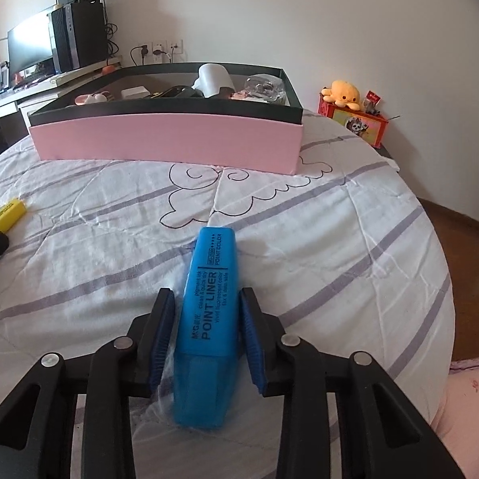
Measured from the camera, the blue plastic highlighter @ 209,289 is 11.1cm away.
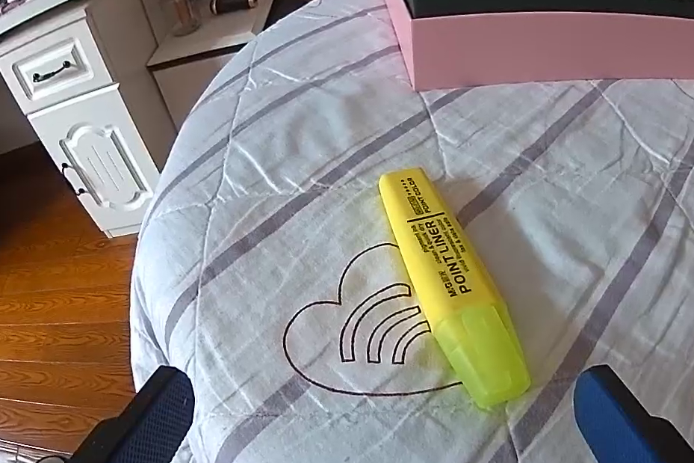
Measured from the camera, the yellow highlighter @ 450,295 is 14.7cm away.
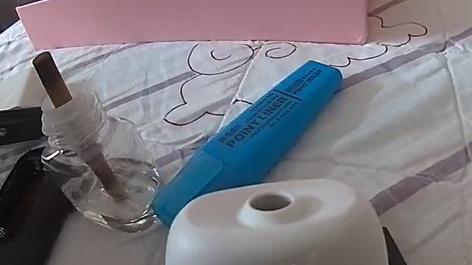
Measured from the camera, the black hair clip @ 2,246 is 11.2cm away.
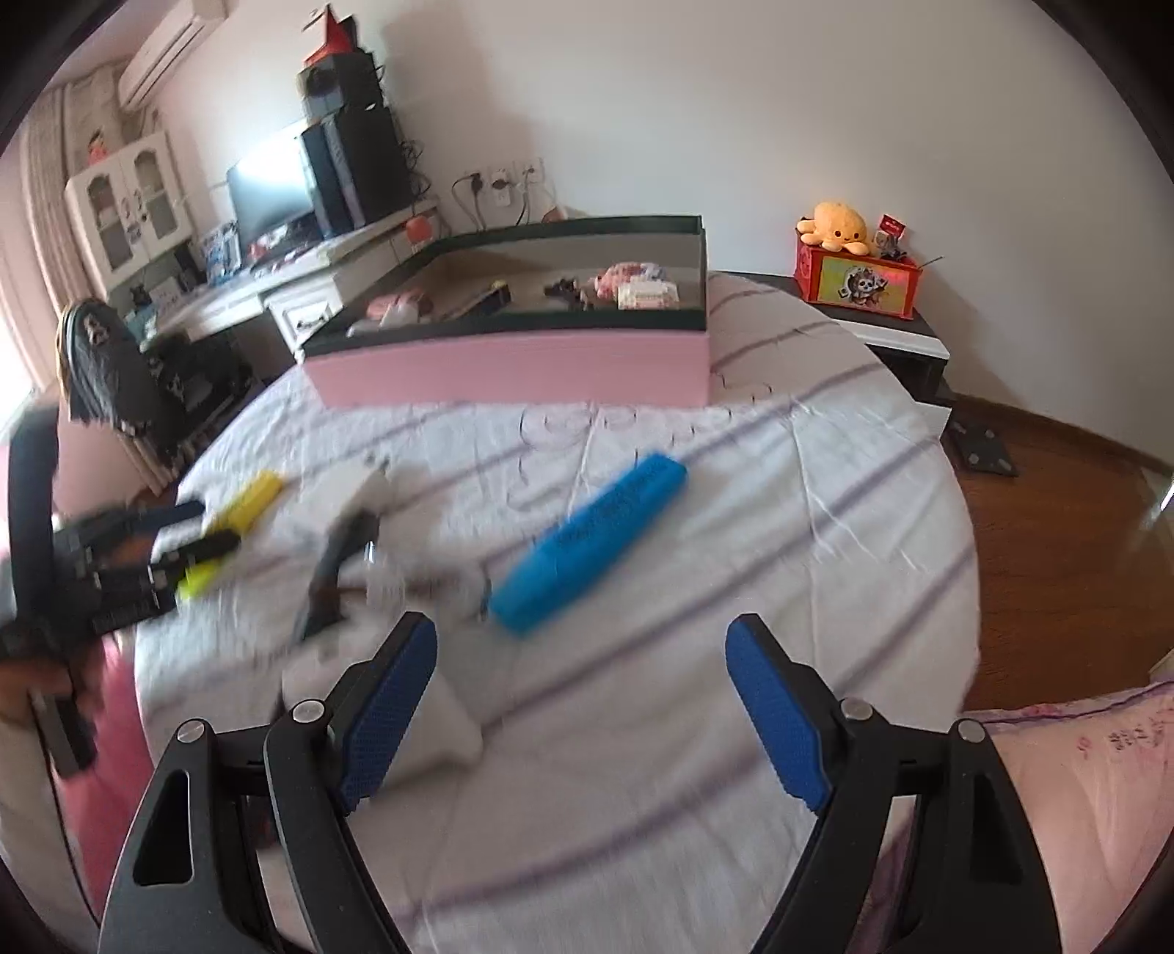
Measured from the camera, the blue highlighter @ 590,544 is 17.2cm away.
